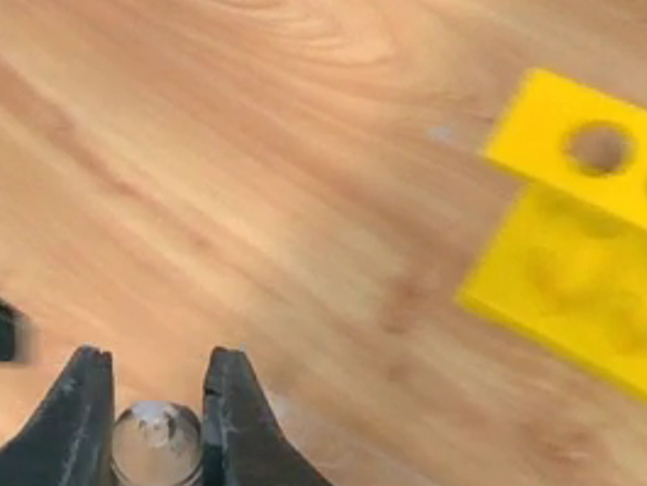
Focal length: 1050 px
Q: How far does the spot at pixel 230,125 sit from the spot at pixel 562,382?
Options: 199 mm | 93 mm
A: 199 mm
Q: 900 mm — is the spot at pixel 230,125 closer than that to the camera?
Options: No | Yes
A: Yes
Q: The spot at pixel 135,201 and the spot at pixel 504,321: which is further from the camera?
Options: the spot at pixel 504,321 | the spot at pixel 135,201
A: the spot at pixel 135,201
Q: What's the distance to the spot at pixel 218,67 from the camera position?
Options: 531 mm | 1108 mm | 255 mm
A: 531 mm
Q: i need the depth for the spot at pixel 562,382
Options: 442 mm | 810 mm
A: 442 mm
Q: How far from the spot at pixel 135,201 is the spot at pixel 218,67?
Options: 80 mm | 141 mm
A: 80 mm
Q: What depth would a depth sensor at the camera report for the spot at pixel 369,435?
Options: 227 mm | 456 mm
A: 456 mm
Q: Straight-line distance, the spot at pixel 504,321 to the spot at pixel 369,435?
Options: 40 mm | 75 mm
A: 75 mm
